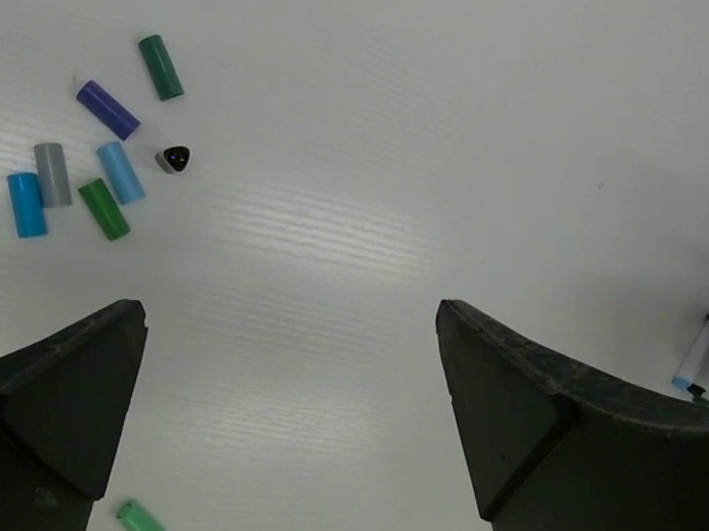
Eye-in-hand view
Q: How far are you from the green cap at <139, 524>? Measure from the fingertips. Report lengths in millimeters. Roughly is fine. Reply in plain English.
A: 206 mm in a straight line.
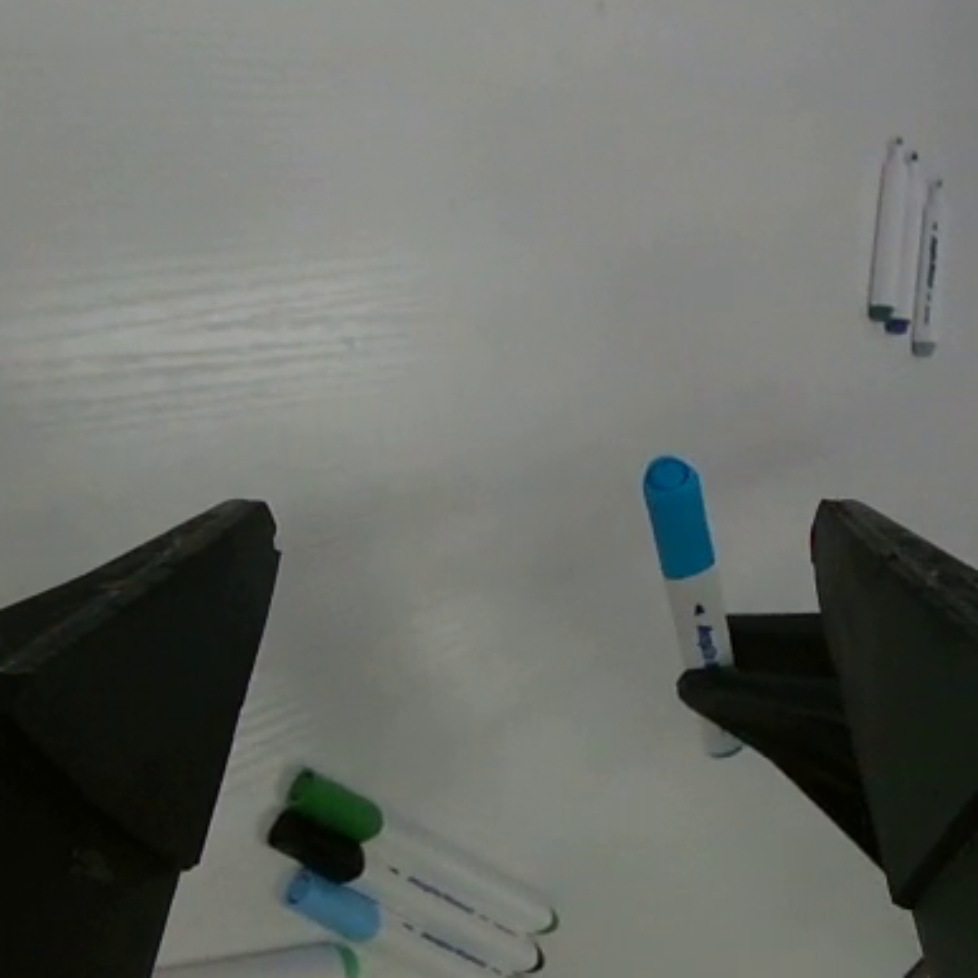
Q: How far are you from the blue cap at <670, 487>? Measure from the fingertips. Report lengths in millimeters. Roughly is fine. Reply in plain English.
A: 74 mm in a straight line.
